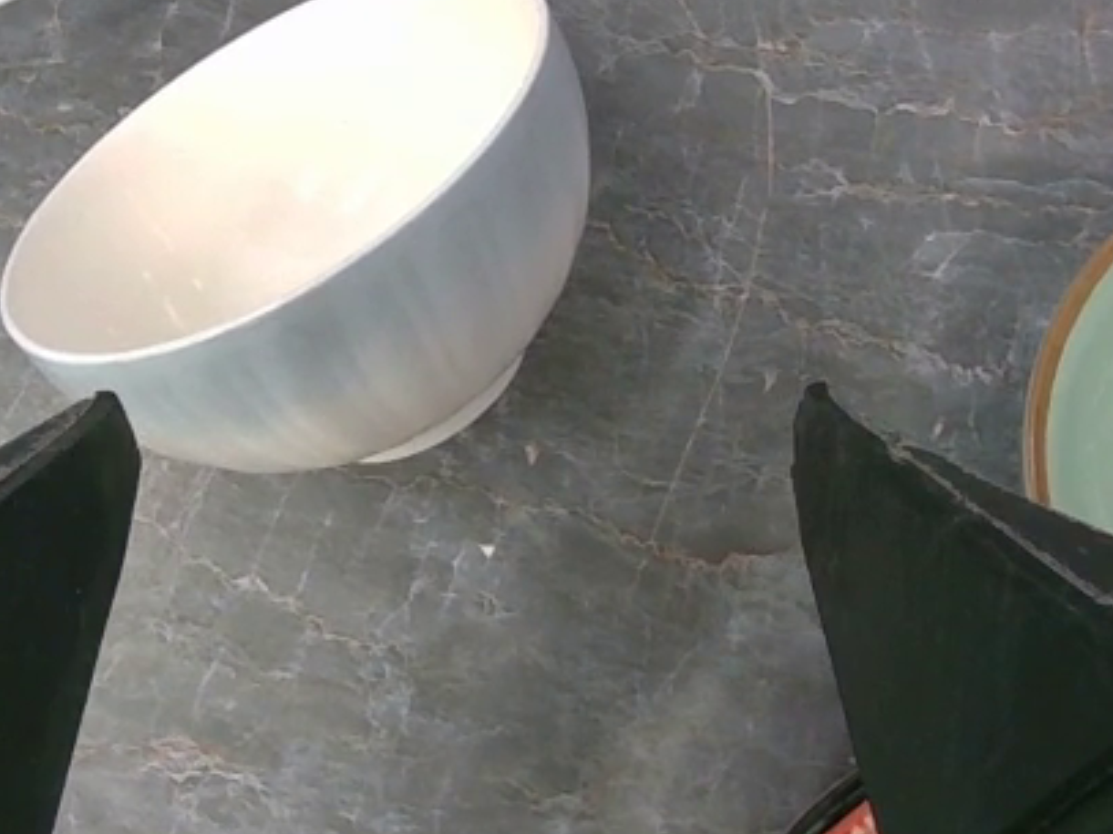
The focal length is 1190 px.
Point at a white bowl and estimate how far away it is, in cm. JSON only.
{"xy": [337, 121], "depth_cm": 24.5}
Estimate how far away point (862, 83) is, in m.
0.287
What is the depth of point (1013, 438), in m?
0.269
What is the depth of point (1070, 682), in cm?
8.1
